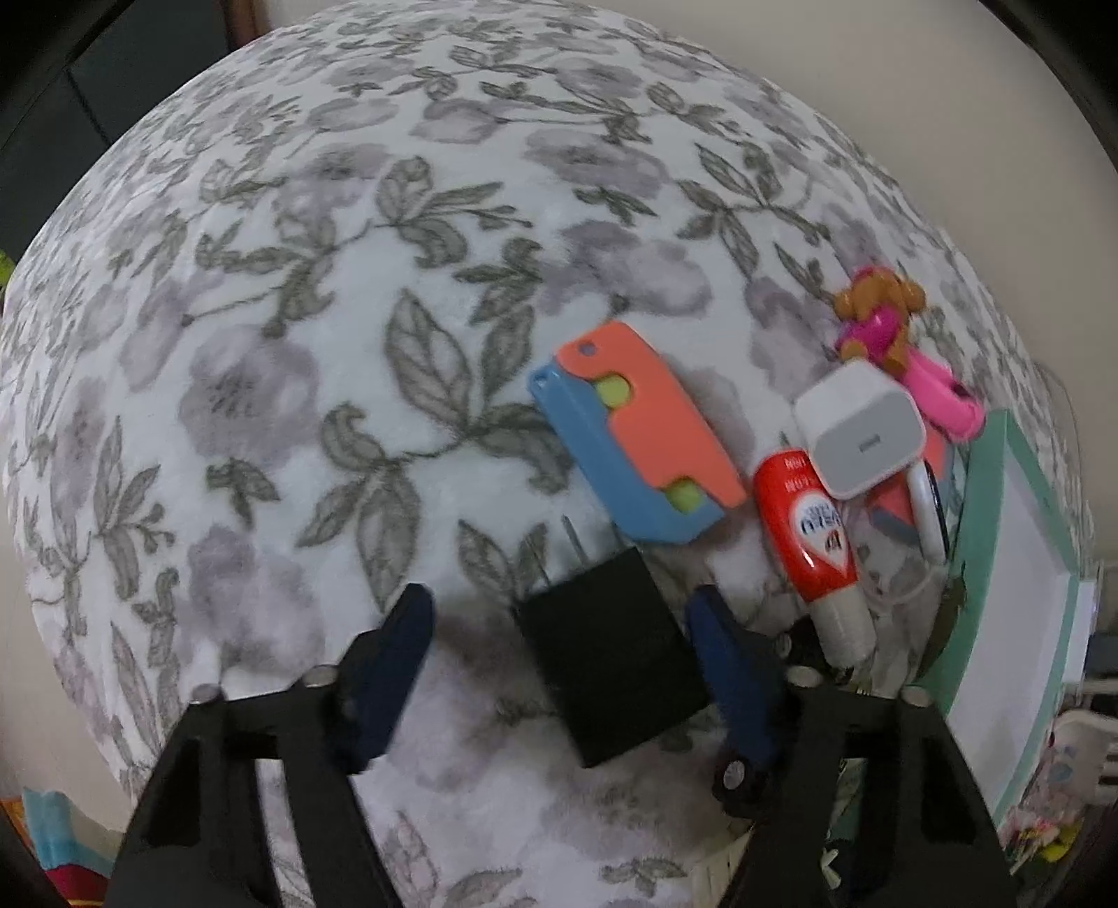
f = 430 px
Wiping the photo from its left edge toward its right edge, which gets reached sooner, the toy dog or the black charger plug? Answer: The black charger plug.
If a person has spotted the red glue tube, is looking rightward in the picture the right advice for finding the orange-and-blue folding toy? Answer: No.
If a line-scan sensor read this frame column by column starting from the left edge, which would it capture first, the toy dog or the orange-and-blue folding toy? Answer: The orange-and-blue folding toy.
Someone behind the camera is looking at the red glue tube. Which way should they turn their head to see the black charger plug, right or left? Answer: Left.
